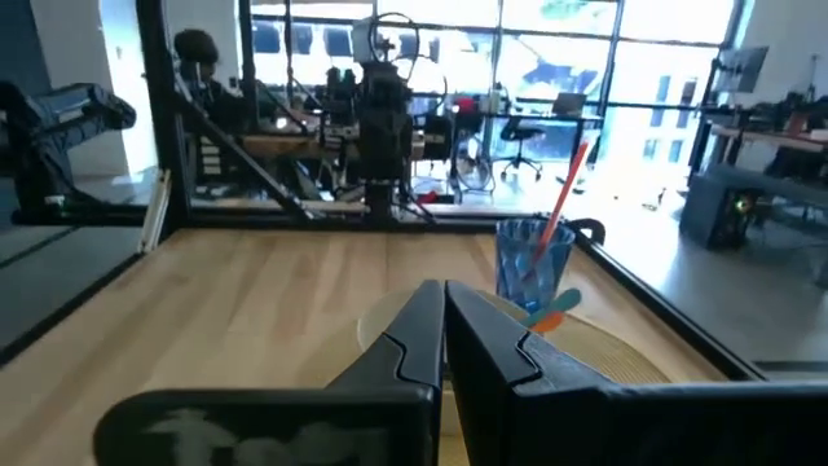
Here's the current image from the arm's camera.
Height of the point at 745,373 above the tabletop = 1.6 centimetres.
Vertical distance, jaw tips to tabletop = 22.9 centimetres.
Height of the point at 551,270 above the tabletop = 8.4 centimetres.
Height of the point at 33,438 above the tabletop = 0.0 centimetres.
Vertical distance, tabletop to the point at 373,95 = 24.7 centimetres.
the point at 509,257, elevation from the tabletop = 9.1 centimetres.
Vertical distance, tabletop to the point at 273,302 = 0.0 centimetres.
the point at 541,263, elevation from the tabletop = 9.2 centimetres.
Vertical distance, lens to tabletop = 28.5 centimetres.
